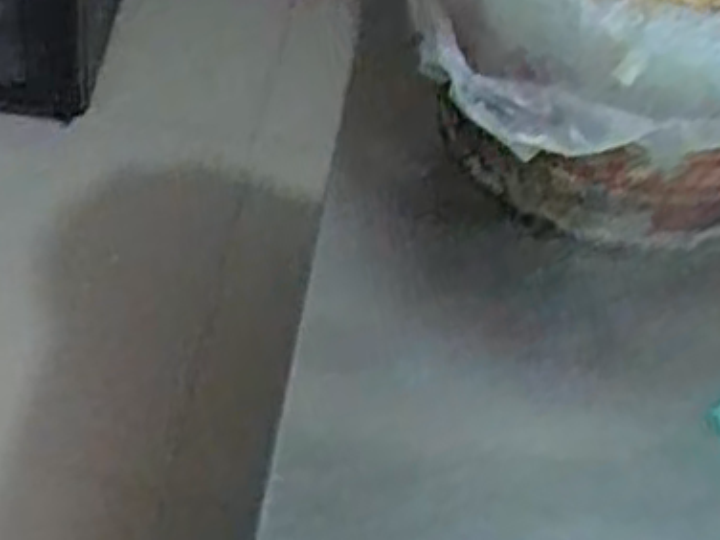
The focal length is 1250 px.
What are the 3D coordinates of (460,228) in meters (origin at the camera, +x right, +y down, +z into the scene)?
(0.056, -0.024, 0.731)

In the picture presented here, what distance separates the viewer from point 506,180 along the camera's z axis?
749mm

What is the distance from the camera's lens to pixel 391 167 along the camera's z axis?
0.742 m

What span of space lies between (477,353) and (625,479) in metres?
0.096

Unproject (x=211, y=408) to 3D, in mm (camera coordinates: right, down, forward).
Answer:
(-204, 190, 1725)

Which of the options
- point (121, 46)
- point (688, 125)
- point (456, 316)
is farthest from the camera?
point (121, 46)

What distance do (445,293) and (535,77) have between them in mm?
137

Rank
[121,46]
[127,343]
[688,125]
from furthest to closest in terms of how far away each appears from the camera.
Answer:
[121,46] > [127,343] > [688,125]

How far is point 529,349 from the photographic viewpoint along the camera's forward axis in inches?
27.22

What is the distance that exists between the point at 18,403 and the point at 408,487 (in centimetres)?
125.0

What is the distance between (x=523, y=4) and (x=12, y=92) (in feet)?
4.634

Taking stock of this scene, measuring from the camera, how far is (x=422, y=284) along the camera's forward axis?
0.705 m

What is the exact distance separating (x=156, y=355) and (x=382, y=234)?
1.099m

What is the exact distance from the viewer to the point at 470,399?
668mm

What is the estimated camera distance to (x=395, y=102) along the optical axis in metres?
0.749

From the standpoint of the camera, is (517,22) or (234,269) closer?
(517,22)

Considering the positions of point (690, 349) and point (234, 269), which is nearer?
point (690, 349)

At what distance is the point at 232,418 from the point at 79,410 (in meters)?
0.225

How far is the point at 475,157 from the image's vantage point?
0.746 metres

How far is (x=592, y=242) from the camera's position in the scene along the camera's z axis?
0.733 meters

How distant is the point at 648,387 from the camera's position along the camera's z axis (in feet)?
2.241

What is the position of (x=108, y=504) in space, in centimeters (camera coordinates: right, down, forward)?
(-33.6, 31.4, 167.1)
